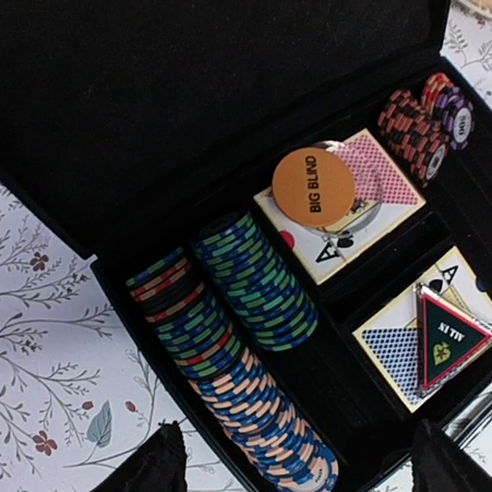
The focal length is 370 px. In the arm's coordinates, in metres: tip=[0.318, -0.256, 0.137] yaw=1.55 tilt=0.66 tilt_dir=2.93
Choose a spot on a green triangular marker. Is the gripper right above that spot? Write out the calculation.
Green triangular marker: pixel (452, 335)
Spot straight below the gripper: (272, 390)
Offset right in the image ≈ 0.110 m
Offset up in the image ≈ 0.026 m
Image right, in the arm's axes = (cos(yaw), sin(yaw)) = (cos(1.55), sin(1.55)) = (0.021, 1.000)
Image up, in the arm's axes = (-sin(yaw), cos(yaw)) = (-1.000, 0.021)
Move = offset right × image right + offset up × image up = 0.110 × (0.021, 1.000) + 0.026 × (-1.000, 0.021) = (-0.024, 0.111) m
Target = tip + move = (0.318, -0.256) + (-0.024, 0.111) = (0.294, -0.145) m
Distance to move = √((-0.024)² + 0.111²) = 0.114 m
Lined up (within 0.02 m)? 0.114 ≥ 0.02, so no
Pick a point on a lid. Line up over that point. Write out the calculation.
Lid: pixel (98, 109)
Spot straight below the gripper: (272, 390)
Offset right in the image ≈ -0.086 m
Offset up in the image ≈ 0.125 m
Image right, in the arm's axes = (cos(yaw), sin(yaw)) = (cos(1.55), sin(1.55)) = (0.021, 1.000)
Image up, in the arm's axes = (-sin(yaw), cos(yaw)) = (-1.000, 0.021)
Move = offset right × image right + offset up × image up = -0.086 × (0.021, 1.000) + 0.125 × (-1.000, 0.021) = (-0.127, -0.083) m
Target = tip + move = (0.318, -0.256) + (-0.127, -0.083) = (0.191, -0.339) m
Distance to move = √((-0.127)² + (-0.083)²) = 0.152 m
Already lined up (within 0.02 m)? 0.152 ≥ 0.02, so no
